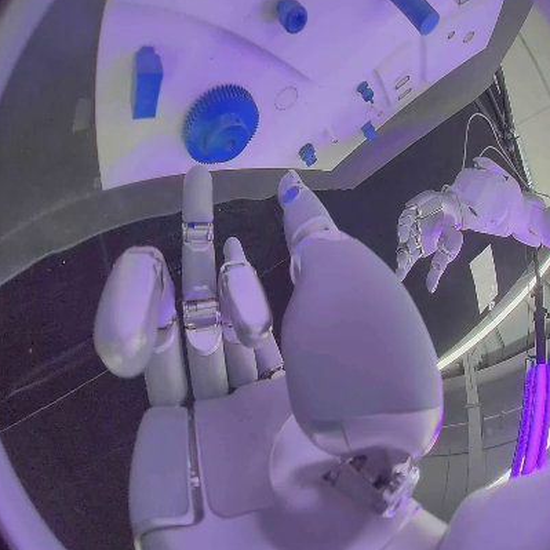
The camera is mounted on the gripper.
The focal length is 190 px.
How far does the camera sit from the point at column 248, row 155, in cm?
19.1 centimeters
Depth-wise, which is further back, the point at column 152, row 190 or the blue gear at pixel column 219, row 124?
the point at column 152, row 190
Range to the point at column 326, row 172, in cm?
37.9 centimeters
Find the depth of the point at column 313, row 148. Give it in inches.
9.1 inches
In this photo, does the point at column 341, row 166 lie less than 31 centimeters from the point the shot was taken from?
no
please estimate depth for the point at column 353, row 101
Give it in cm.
17.8 centimeters
